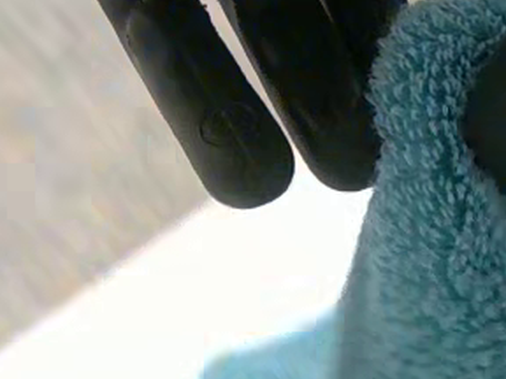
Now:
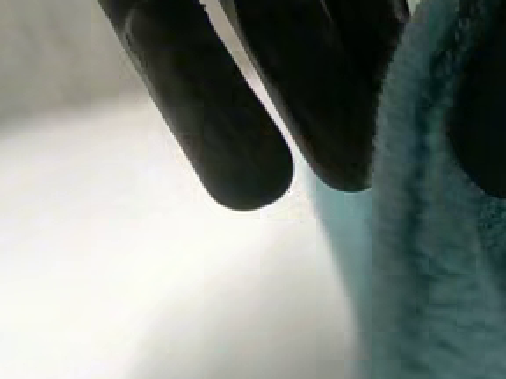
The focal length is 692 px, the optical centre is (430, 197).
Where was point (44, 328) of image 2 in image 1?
out of view
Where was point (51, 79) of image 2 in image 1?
out of view
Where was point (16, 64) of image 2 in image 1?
out of view
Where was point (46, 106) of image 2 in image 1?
out of view
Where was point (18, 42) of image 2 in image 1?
out of view
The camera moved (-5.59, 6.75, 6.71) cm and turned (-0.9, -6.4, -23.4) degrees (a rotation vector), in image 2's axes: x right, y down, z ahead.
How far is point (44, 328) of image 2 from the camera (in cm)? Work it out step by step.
Same point in image 1: out of view, so can't triangulate
Depth by eye ~ 29.9 cm
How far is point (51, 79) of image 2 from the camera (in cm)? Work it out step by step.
Same point in image 1: out of view, so can't triangulate
Depth by eye ~ 61.5 cm
